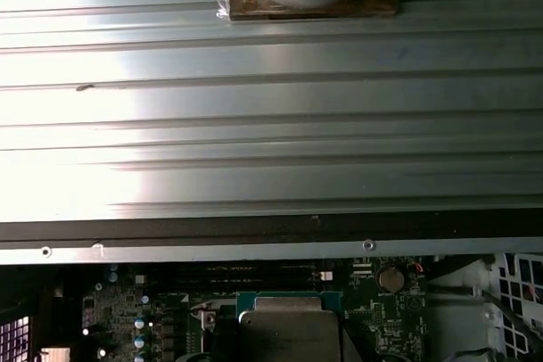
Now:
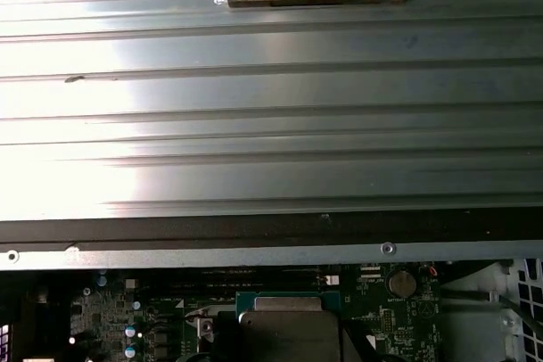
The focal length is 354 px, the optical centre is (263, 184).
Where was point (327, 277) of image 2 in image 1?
[322, 273]
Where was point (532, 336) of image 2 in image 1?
[511, 328]
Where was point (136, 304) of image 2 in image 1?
[145, 298]
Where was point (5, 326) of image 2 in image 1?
[26, 318]
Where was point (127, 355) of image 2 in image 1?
[137, 345]
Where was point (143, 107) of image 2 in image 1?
[148, 114]
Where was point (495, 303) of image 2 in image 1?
[478, 298]
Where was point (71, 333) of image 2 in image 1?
[84, 325]
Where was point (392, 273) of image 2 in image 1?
[382, 269]
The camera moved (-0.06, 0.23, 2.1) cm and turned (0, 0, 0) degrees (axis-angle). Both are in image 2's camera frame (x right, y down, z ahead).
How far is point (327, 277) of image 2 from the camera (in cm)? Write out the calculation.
Match in image 1: (322, 273)
Lens distortion: small
Corrected for the turn = (322, 273) rotated by (0, 0, 0) degrees = (322, 273)
Parallax in x = 322 - 327 = -5 px, too small to triangulate
Estimated depth ≈ 25.4 cm
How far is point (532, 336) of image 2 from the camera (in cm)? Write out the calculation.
Match in image 1: (511, 328)
Lens distortion: small
Corrected for the turn = (511, 328) rotated by (0, 0, 0) degrees = (511, 328)
Parallax in x = 511 - 532 = -21 px
Pixels from centre = 511 - 263 = 248 px
Depth = (focal length · move right - pixels from centre · move ahead) / parallax = (354 · (-0.06) - 248 · 2.1) / (-21) = (-21.24 - 520.8) / (-21) = -542.04 / (-21) = 25.8 cm
